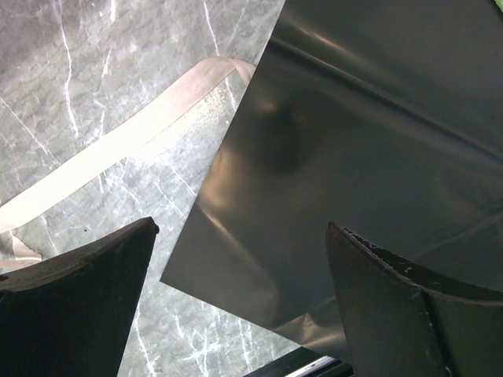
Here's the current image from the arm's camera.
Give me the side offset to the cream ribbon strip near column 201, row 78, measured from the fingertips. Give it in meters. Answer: Maybe 0.039 meters to the left.
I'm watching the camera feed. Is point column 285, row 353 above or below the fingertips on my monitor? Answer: Point column 285, row 353 appears below the fingertips in the picture.
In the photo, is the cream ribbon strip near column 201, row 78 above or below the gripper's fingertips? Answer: The cream ribbon strip near column 201, row 78 appears above the gripper's fingertips in the photo.
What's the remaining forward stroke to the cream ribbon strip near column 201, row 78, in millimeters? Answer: I'd say 164 millimeters.
